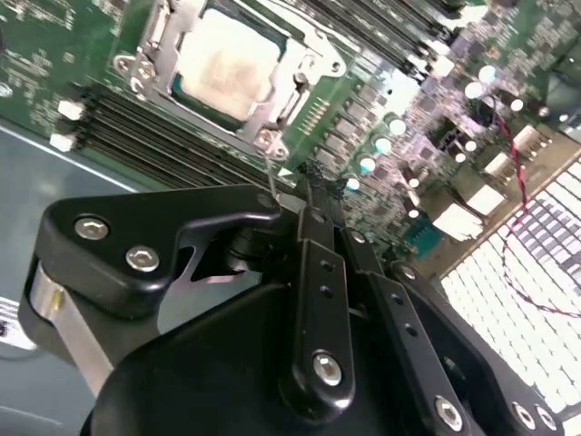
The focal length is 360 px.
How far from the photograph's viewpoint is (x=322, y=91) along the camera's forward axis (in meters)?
0.19

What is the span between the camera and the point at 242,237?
106 millimetres

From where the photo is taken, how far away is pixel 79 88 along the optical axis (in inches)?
6.98

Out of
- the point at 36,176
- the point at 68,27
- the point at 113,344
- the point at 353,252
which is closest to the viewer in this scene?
the point at 113,344

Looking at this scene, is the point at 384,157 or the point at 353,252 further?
the point at 384,157

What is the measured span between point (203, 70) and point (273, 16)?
4.2 cm

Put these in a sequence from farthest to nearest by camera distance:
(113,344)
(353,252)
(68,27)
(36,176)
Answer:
(36,176), (68,27), (353,252), (113,344)

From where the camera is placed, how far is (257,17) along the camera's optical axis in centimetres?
16.8

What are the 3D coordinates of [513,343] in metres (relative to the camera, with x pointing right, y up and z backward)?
(0.100, -0.057, -0.158)

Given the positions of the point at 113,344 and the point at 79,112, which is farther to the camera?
the point at 79,112

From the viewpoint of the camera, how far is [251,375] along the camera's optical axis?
6.3 centimetres

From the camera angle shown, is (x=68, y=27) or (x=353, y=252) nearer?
(x=353, y=252)

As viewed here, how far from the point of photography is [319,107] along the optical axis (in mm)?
195

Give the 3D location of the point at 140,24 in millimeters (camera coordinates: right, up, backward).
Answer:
(-72, 94, -174)

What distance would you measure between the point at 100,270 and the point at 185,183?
160 mm

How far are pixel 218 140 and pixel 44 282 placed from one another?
14.6 cm

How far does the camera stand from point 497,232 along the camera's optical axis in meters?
0.19

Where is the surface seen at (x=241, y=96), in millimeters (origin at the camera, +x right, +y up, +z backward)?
(-25, 62, -185)

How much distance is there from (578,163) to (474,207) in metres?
0.05

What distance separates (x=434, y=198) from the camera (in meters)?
0.21

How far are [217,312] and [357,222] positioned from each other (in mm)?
175

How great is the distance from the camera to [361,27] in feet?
0.57

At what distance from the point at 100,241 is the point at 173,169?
152 millimetres
